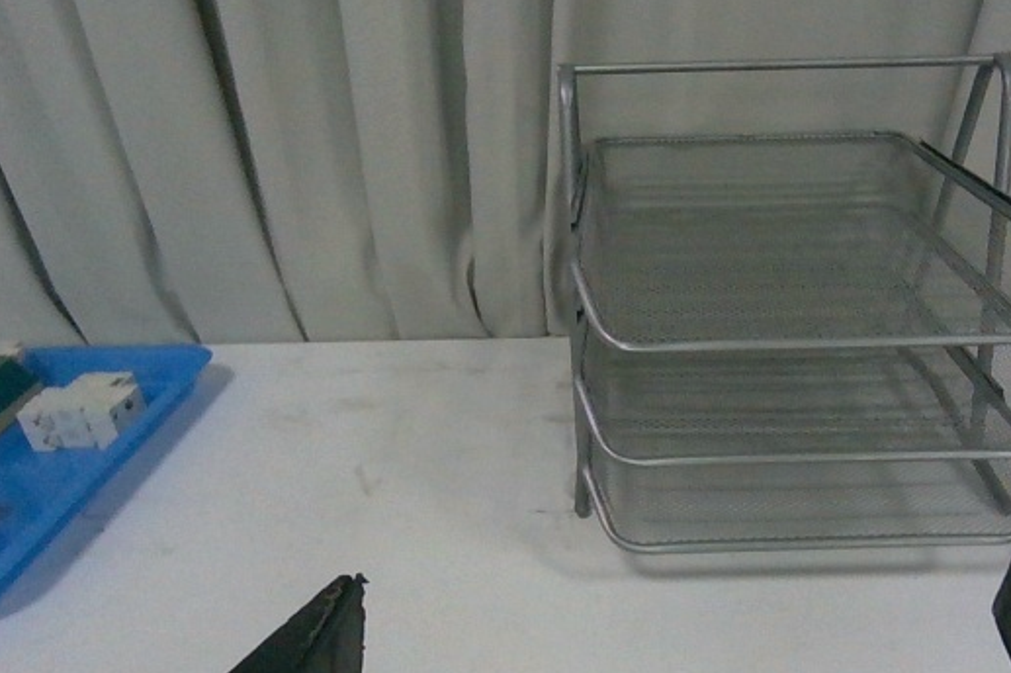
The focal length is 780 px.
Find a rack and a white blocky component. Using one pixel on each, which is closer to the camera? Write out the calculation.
Rack: pixel (853, 249), depth ≈ 69.2 cm
White blocky component: pixel (85, 413), depth ≈ 59.2 cm
Depths: 59.2 < 69.2
Closer to the camera: white blocky component
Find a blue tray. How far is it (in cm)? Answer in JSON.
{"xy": [36, 492], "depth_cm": 57.0}
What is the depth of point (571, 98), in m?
0.50
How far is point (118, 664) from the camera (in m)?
0.43
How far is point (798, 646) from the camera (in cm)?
43.0
